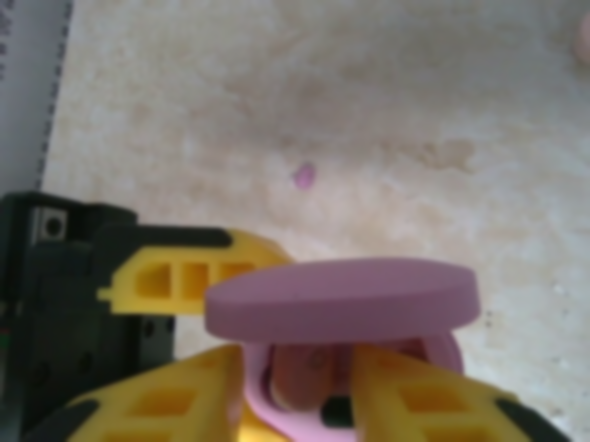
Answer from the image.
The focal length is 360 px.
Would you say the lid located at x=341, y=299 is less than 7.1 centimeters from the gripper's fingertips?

yep

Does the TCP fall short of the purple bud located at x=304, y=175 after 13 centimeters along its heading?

yep

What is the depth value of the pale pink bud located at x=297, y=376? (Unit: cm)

I'd estimate 9.0 centimeters.

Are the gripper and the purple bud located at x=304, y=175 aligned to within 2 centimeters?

nope

